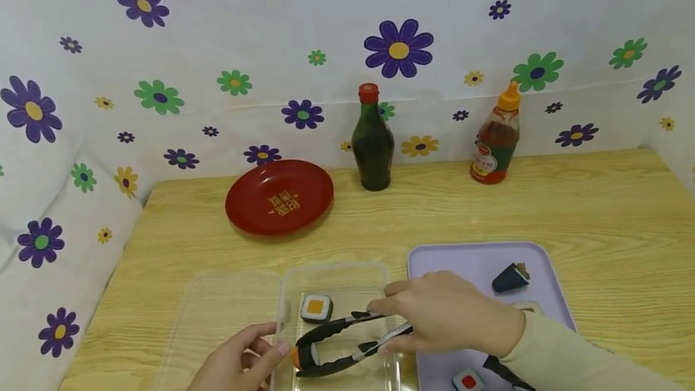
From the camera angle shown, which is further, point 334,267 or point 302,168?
point 302,168

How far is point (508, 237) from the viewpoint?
0.614m

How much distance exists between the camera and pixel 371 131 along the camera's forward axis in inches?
24.24

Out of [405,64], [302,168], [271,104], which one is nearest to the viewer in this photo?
[405,64]

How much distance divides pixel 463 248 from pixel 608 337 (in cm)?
23.1

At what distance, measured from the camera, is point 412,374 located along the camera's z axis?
48.5 centimetres

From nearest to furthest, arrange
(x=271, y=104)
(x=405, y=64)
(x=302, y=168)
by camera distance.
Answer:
(x=405, y=64) → (x=271, y=104) → (x=302, y=168)

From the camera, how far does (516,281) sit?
1.754 feet

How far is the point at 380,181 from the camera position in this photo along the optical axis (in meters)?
0.697

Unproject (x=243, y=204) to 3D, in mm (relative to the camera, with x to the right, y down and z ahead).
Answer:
(-194, 18, 719)

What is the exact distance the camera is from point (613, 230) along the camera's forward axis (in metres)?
0.598

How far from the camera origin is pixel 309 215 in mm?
691

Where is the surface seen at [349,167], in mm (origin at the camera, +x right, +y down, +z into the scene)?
(4, -61, 763)

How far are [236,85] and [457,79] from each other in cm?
34.5

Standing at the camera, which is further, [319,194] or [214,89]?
[319,194]

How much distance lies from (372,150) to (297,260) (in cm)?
24.0

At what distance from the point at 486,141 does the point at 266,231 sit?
1.375ft

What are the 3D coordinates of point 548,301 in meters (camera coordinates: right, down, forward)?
(0.281, 0.164, 0.516)

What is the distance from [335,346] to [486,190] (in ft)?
1.305

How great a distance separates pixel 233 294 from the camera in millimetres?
605

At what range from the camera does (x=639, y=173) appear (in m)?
0.666

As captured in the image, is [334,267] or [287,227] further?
[287,227]

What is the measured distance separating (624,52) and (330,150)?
492mm
